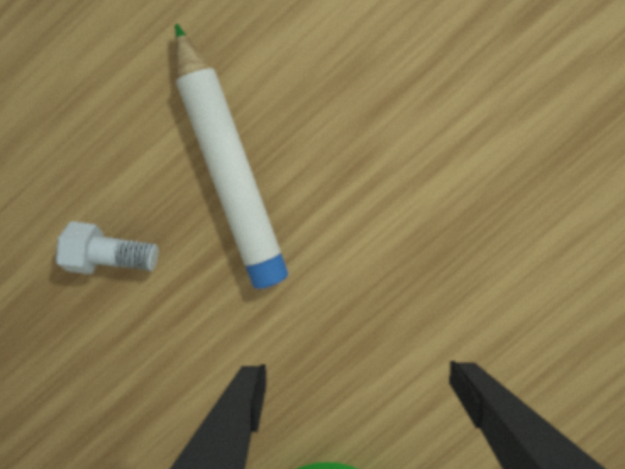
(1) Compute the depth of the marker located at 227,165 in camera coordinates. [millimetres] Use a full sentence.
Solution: In this image, the depth of the marker located at 227,165 is roughly 207mm.
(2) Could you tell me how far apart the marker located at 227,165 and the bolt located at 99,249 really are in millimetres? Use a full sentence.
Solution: The vector from the marker located at 227,165 to the bolt located at 99,249 has a length of 64mm.
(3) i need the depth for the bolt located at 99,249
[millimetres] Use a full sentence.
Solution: The distance from the camera to the bolt located at 99,249 is 213mm.
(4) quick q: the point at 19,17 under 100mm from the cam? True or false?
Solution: False
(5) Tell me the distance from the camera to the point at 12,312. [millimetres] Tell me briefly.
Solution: The point at 12,312 lies at roughly 233mm from the camera.
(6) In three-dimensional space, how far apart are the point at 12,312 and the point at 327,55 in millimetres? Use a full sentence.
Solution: The direct distance between the point at 12,312 and the point at 327,55 works out to 180mm.
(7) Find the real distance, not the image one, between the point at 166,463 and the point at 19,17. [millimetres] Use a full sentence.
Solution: Taking depth into account, the point at 166,463 and the point at 19,17 are 208mm apart.
